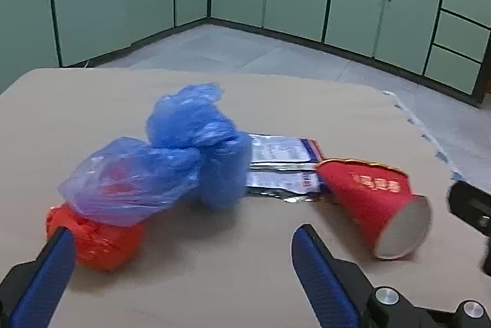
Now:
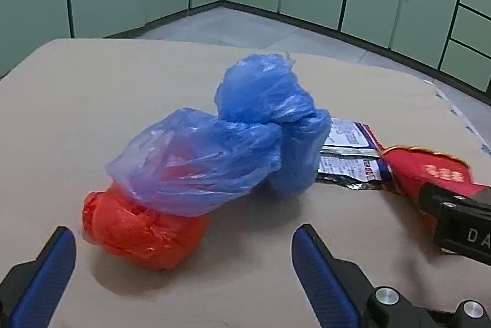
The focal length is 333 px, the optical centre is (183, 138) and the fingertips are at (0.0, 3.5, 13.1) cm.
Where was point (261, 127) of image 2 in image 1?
[180, 151]
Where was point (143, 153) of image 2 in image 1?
[85, 175]
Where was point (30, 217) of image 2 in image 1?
[7, 228]
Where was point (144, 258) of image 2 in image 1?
[88, 261]
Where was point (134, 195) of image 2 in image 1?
[78, 209]
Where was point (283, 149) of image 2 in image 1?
[203, 170]
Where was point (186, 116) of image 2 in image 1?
[121, 144]
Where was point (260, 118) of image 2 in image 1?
[181, 143]
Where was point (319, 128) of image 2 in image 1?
[237, 149]
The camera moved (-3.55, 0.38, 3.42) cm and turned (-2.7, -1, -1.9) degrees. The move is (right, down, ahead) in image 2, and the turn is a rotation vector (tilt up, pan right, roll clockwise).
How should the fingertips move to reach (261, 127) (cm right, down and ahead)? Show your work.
Same point in image 1: (180, 151)
Lens distortion: small
With the camera's turn undone = (180, 151) rotated by (2.7, 1, 1.9) degrees = (186, 135)
Disparity in x = 186 - 261 = -75 px
Pixels from centre = 186 - 183 = 3 px
Depth = (focal length · move right - pixels from centre · move ahead) / disparity = (333 · (-3.55) - 3 · 3.42) / (-75) = (-1182.15 - 10.26) / (-75) = -1192.41 / (-75) = 15.9 cm
Right of the camera = (x - centre x) · depth / focal length = (261 - 183) · 15.9 / 333 = 3.7 cm
Down from the camera = (y - centre y) · depth / focal length = (127 - 138) · 15.9 / 333 = -0.5 cm
Offset = (right, down, depth) - fingertips = (3.7, -0.5, 15.9) - (0.0, 3.5, 13.1) = (3.7, -4.0, 2.8) cm
If I closed now, would that point be between the fingertips? no
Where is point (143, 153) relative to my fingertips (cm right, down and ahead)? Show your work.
Same point in image 1: (85, 175)
Lens distortion: too large to triangulate
Estimated depth ≈ 15.1 cm
Right of the camera = (x - centre x) · depth / focal length = (143 - 183) · 15.1 / 333 = -1.8 cm
Down from the camera = (y - centre y) · depth / focal length = (153 - 138) · 15.1 / 333 = 0.7 cm
Offset = (right, down, depth) - fingertips = (-1.8, 0.7, 15.1) - (0.0, 3.5, 13.1) = (-1.8, -2.8, 2.0) cm
If I closed now, would that point be between the fingertips? no
